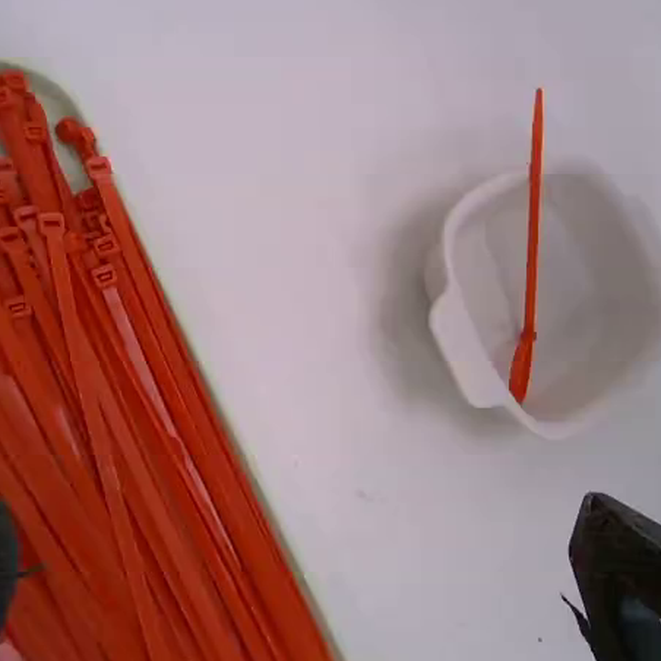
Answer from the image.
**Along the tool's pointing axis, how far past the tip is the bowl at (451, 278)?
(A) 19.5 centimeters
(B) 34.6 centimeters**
(A) 19.5 centimeters

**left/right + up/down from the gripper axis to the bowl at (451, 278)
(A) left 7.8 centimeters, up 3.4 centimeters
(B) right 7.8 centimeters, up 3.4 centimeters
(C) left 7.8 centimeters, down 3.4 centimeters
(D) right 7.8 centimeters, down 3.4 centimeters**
(D) right 7.8 centimeters, down 3.4 centimeters

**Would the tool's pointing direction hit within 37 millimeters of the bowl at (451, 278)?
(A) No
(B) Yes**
(A) No

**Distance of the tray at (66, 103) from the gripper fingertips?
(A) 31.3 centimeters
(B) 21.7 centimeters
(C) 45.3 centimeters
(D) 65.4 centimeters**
(B) 21.7 centimeters

